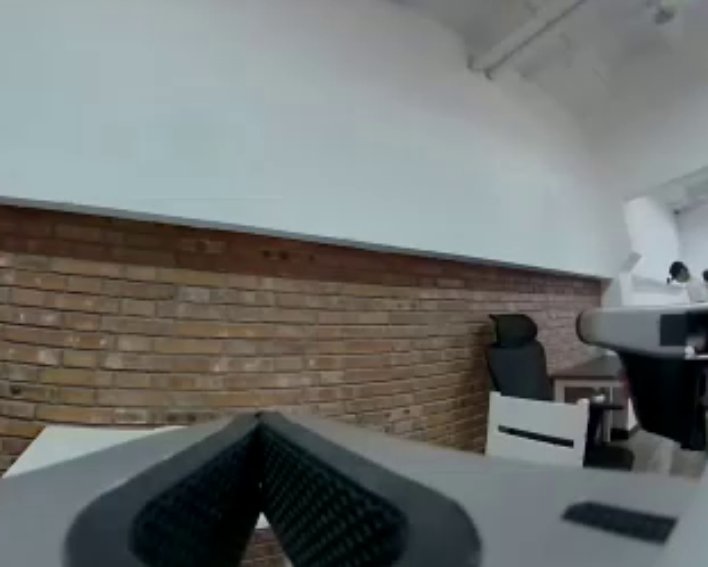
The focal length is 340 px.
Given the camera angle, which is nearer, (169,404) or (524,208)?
(169,404)

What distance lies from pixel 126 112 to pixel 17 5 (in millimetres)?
697

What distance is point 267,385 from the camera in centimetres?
117.2

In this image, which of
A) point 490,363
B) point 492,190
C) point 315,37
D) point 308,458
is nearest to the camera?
point 308,458

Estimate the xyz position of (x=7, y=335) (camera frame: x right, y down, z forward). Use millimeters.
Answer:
(-997, 200, 693)

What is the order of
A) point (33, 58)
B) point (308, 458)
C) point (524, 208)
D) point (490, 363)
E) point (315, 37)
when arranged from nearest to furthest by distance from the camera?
point (308, 458) → point (33, 58) → point (315, 37) → point (490, 363) → point (524, 208)

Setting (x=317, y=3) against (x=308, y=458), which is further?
(x=317, y=3)

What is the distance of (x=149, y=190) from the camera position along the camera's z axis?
88.3 cm

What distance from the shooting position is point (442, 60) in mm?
1942

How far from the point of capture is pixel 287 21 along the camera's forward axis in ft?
4.258

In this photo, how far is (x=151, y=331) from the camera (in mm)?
963

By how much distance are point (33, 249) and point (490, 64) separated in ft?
9.021

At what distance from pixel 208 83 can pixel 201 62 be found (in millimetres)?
103

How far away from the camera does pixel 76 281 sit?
836 mm

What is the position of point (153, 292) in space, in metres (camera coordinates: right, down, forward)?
(-0.635, 0.044, 0.982)

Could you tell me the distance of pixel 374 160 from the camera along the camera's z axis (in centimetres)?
143.3

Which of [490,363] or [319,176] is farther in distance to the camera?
[490,363]

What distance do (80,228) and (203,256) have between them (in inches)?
16.92

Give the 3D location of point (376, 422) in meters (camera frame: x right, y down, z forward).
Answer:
(0.107, 0.566, 1.420)

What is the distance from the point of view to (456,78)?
1980 millimetres

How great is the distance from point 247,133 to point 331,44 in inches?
29.22

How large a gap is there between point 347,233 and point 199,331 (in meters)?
0.638

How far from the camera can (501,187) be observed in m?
1.992
